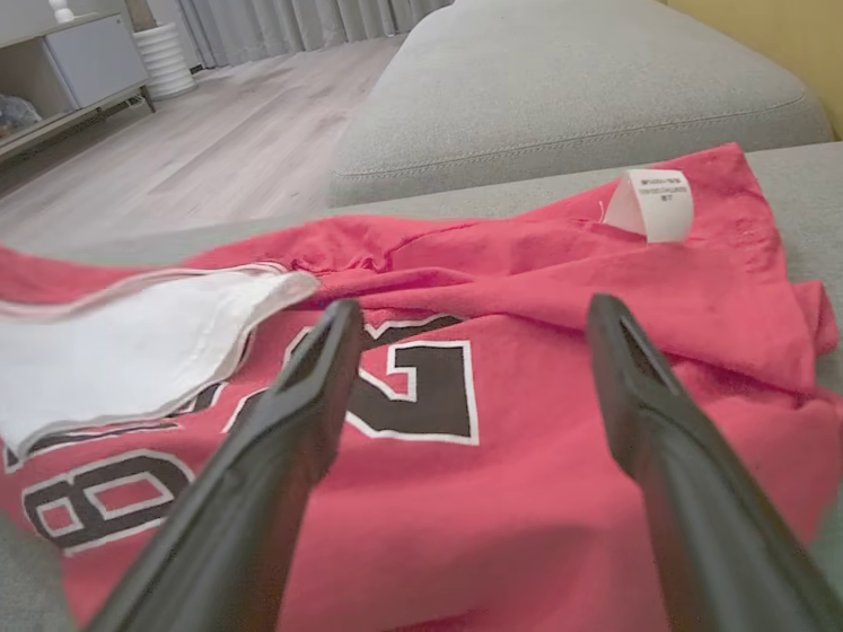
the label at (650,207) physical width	0.04 m
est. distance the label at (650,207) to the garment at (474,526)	0.15 m
